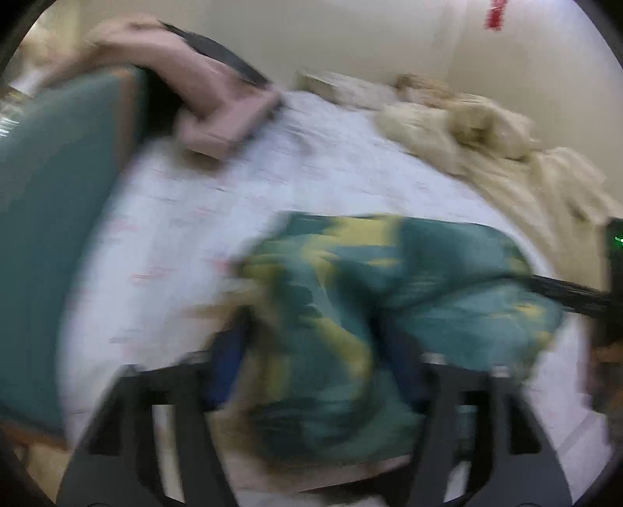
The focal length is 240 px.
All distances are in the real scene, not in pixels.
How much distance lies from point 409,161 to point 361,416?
631 millimetres

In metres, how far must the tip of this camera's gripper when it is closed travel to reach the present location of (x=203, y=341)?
0.147

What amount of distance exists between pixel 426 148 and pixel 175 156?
2.077ft

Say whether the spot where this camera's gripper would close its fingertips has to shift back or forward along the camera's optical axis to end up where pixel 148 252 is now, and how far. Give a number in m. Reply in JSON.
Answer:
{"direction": "forward", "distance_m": 0.121}

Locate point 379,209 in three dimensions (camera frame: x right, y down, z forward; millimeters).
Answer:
(117, -73, 401)

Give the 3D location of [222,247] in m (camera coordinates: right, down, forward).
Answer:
(-0.111, -0.005, 0.285)

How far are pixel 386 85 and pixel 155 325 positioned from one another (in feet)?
4.322

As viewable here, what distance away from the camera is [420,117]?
0.587 m

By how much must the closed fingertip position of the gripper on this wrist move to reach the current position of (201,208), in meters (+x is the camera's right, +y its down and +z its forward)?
(-0.160, -0.097, 0.191)

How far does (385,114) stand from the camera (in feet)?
2.176

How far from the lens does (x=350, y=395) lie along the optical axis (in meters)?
0.087

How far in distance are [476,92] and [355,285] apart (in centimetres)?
149.0

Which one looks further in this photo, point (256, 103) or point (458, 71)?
point (458, 71)

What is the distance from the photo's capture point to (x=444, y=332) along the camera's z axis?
0.107m

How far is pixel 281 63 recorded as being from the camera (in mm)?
880

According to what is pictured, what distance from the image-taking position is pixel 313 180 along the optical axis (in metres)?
0.417

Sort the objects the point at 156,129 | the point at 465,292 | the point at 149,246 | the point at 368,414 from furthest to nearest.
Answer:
1. the point at 156,129
2. the point at 149,246
3. the point at 465,292
4. the point at 368,414

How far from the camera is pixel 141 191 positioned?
1.025 feet

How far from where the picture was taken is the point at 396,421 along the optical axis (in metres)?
0.083

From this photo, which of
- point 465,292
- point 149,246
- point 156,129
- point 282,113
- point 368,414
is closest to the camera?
point 368,414

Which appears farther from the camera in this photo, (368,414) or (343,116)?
(343,116)

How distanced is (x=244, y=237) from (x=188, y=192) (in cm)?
13.9

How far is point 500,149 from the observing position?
526 mm

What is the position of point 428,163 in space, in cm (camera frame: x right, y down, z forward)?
(34.0, -25.5, 60.6)

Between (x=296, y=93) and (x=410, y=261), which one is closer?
(x=410, y=261)

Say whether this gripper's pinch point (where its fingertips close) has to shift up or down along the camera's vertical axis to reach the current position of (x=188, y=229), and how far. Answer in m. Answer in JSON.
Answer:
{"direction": "up", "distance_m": 0.065}

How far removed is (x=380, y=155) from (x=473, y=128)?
340 millimetres
